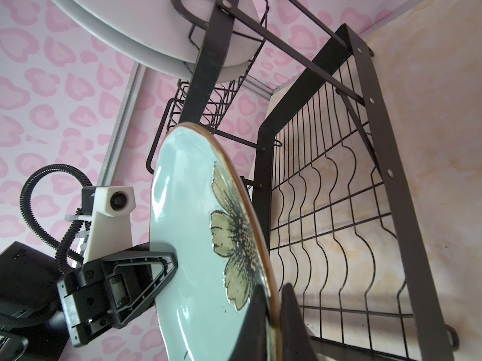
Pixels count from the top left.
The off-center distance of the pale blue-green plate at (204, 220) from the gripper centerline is 5.6 centimeters to the left.
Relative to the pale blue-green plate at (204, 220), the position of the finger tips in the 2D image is lower.
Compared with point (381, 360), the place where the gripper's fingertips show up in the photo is higher.
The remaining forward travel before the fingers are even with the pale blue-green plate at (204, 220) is 7.1 centimeters.
